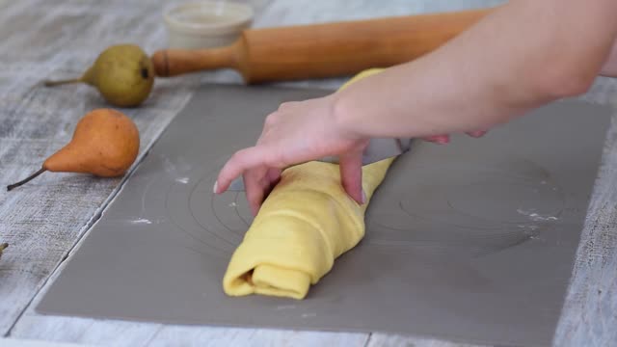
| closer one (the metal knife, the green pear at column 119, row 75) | metal knife |
